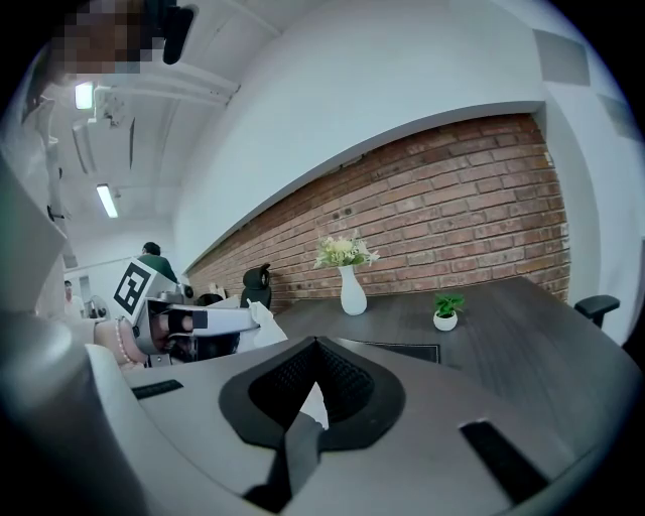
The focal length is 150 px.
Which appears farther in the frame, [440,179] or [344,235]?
[344,235]

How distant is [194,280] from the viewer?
2723 millimetres

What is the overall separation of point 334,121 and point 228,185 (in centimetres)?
99.7

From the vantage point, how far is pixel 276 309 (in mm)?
1184

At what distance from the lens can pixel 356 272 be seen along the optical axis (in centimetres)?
77.1

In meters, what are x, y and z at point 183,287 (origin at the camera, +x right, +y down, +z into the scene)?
(-0.195, 0.038, 0.170)

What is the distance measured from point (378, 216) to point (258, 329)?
2.200 feet

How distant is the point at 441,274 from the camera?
553mm

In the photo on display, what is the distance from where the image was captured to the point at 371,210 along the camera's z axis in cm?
67.3

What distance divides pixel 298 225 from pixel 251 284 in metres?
0.517

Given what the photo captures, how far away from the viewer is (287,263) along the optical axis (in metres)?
1.020

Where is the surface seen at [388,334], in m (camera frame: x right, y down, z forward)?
(0.199, 0.217, 0.403)

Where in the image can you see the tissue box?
(400, 351)

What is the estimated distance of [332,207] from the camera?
777 mm

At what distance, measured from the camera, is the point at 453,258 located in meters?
0.518

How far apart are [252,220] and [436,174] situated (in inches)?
48.78

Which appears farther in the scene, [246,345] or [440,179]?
[440,179]
